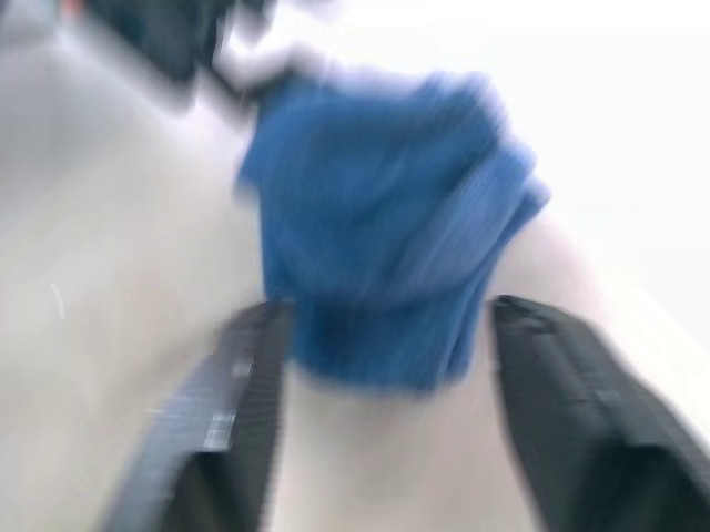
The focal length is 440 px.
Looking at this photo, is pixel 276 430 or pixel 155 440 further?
pixel 276 430

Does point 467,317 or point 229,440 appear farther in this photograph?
point 467,317

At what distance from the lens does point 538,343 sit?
0.075 m

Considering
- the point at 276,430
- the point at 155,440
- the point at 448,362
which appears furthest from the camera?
the point at 448,362

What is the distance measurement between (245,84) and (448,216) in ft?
0.326

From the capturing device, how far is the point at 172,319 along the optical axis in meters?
0.160

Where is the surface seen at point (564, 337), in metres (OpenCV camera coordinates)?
(0.038, 0.013, 0.076)

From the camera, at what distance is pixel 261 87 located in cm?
16.6

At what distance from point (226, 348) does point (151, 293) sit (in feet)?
0.354

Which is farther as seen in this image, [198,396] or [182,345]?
[182,345]

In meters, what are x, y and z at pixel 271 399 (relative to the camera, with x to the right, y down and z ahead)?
(-0.014, 0.024, 0.079)

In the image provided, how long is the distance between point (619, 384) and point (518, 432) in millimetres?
23

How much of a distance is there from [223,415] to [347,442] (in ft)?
0.242

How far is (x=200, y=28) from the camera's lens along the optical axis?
14.0cm

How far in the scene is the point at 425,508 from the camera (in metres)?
0.116

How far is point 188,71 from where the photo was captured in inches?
5.73

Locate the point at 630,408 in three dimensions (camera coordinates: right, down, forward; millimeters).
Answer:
(41, 21, 63)

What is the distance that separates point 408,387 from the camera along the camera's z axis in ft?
0.404

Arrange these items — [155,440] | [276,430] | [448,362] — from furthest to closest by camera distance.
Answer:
1. [448,362]
2. [276,430]
3. [155,440]

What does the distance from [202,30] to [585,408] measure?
150 mm

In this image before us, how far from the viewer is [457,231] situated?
0.380 feet

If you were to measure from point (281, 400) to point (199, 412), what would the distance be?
2.6 cm

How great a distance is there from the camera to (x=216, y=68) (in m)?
0.157
